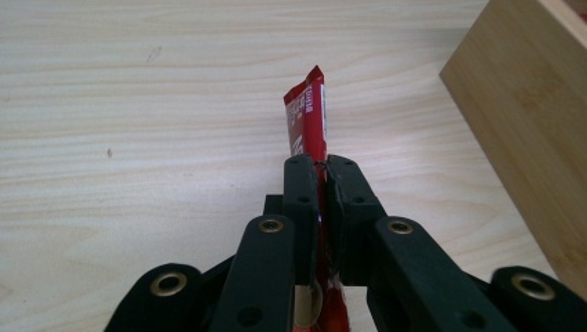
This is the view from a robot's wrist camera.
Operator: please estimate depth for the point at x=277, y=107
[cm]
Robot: The point at x=277, y=107 sits about 19.2 centimeters away.
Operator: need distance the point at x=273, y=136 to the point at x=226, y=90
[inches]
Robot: Somewhere around 1.8 inches.
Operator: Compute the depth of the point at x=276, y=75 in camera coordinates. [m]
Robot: Roughly 0.206 meters from the viewpoint.
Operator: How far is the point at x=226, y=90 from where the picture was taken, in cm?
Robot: I'd estimate 19.4 centimeters.
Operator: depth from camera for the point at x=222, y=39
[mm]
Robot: 219 millimeters.
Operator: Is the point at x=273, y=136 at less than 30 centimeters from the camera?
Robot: yes
